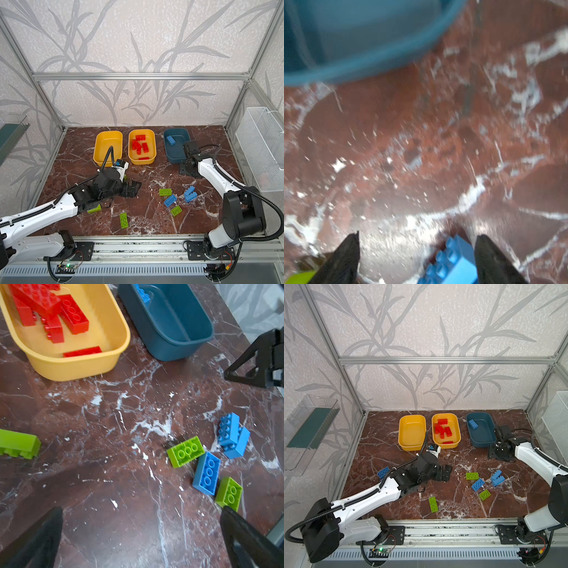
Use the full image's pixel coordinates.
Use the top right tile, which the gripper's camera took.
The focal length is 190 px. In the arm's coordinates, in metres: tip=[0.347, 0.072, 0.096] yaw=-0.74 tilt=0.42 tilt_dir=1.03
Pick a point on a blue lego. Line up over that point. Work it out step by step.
Blue lego: pixel (452, 273)
Going straight down, the gripper lands at: (420, 186)
Gap right in the image ≈ 0.028 m
Gap up in the image ≈ -0.059 m
Image right, in the arm's axes = (cos(yaw), sin(yaw)) = (cos(-0.74), sin(-0.74)) = (0.738, -0.674)
Image up, in the arm's axes = (-sin(yaw), cos(yaw)) = (0.674, 0.738)
Move = gap right × image right + gap up × image up = 0.028 × (0.738, -0.674) + (-0.059) × (0.674, 0.738) = (-0.019, -0.062) m
Target = tip + move = (0.347, 0.072) + (-0.019, -0.062) = (0.328, 0.010) m
Length of the move = √((-0.019)² + (-0.062)²) = 0.065 m
Lined up already (within 0.02 m)? 0.065 ≥ 0.02, so no
